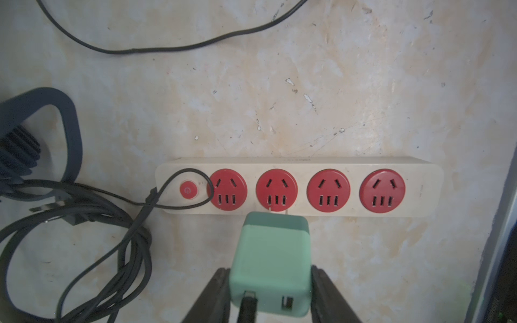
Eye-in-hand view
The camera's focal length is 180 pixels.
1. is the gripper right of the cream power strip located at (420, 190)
No
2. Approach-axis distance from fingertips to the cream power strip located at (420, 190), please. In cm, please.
6.7 cm
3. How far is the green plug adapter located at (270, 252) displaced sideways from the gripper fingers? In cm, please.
Right by 0.3 cm
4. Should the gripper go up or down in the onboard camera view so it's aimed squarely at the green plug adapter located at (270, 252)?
Up
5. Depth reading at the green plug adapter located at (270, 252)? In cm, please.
9.0 cm
